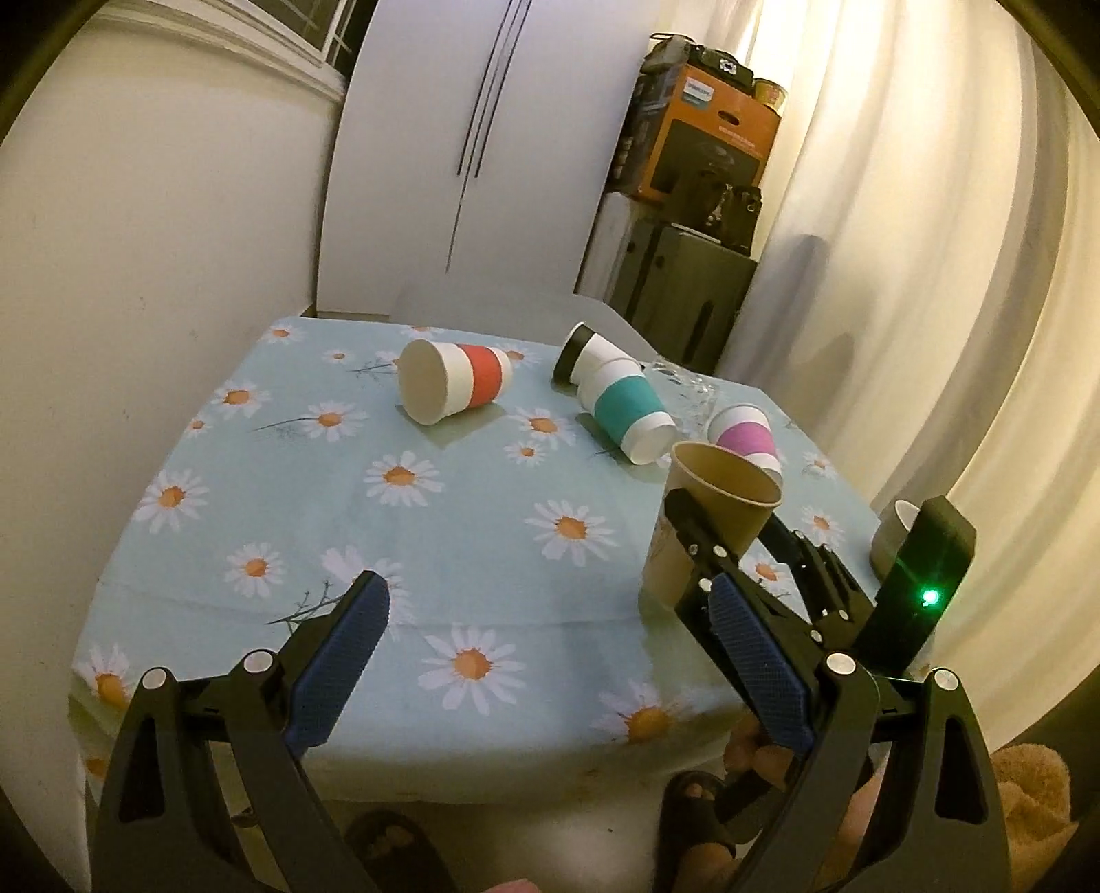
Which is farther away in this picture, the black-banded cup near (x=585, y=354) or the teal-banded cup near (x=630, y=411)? black-banded cup
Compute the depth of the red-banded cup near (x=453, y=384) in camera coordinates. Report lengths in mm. 335
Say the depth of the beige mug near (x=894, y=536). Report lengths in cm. 32.9
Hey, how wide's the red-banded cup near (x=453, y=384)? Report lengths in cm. 6.0
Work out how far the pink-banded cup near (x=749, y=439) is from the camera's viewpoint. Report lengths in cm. 38.4
